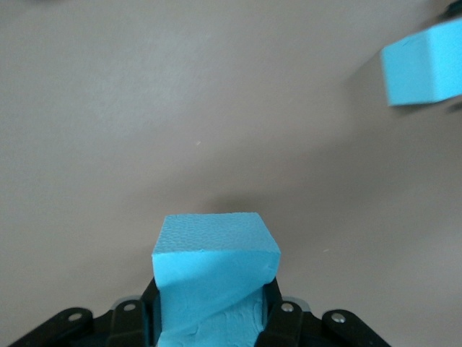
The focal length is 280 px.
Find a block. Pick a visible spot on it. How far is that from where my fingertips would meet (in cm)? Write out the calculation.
Where the fingertips would meet: pixel (215, 282), depth ≈ 16.4 cm
Block: pixel (421, 64), depth ≈ 24.1 cm
Forward = object depth - fingertip depth = 24.1 - 16.4 = 7.7 cm
Right of the fingertips ≈ 17.4 cm
Down from the fingertips ≈ -16.0 cm
Straight-line distance = √(forward² + right² + down²) = √(7.7² + 17.4² + (-16.0)²) = 24.9 cm
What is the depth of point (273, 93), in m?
0.275
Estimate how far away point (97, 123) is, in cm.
25.9
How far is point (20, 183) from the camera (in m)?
0.259
